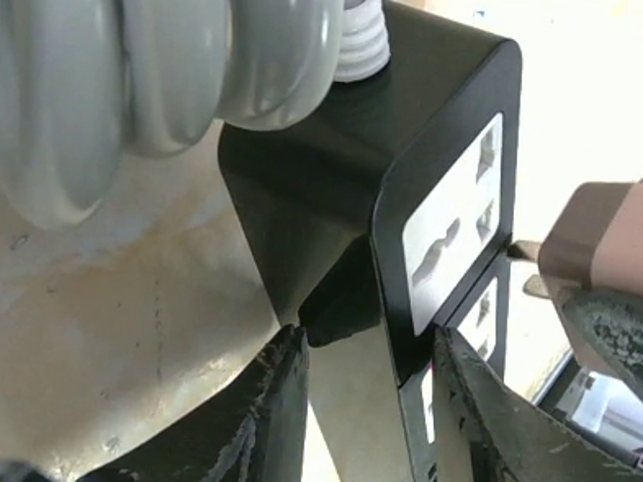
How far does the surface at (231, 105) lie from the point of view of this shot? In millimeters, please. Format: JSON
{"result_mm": 78}
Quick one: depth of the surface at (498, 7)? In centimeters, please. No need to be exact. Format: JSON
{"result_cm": 18}
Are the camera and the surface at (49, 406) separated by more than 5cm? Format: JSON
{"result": true}
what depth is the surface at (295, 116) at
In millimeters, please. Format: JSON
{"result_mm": 84}
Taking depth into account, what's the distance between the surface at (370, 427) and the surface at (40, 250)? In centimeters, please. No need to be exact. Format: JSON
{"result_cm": 9}
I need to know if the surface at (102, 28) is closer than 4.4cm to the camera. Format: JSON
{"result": false}
